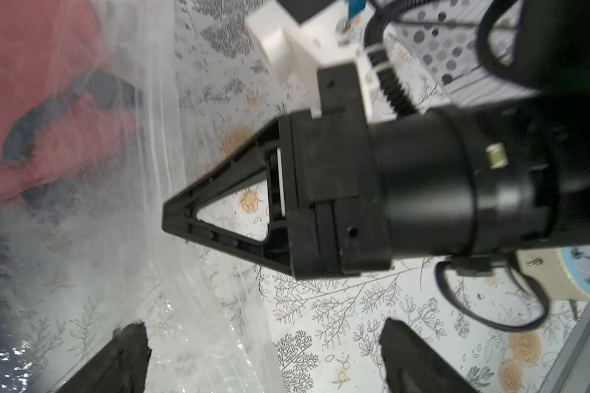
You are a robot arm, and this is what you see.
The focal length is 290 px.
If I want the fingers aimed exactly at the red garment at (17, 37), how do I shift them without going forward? Left: 22.6 centimeters, then up: 7.3 centimeters.
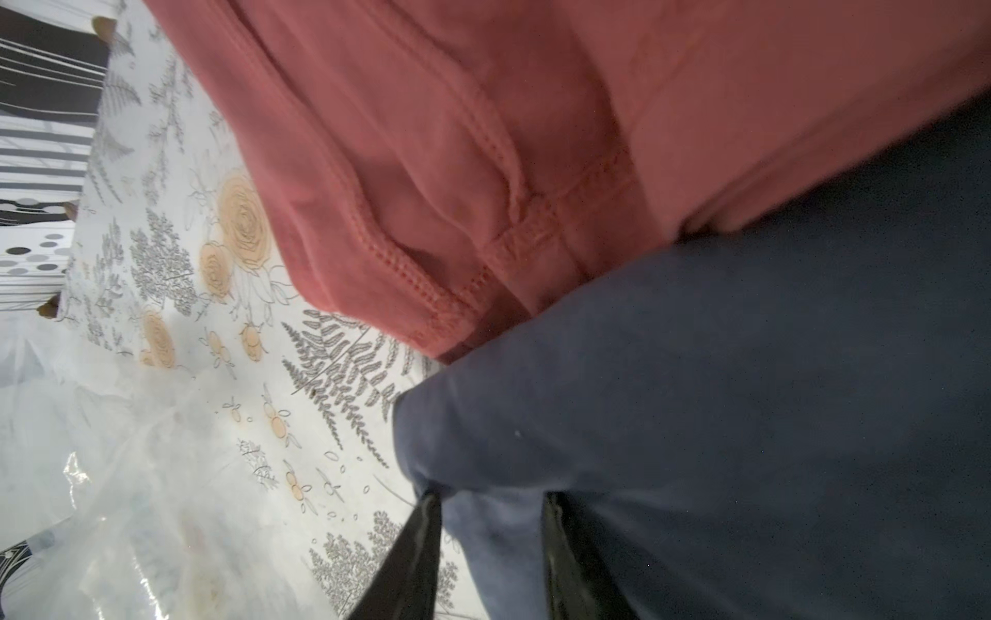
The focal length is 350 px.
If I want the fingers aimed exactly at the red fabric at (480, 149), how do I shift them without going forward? Left: 0.3 centimeters, then up: 8.4 centimeters.
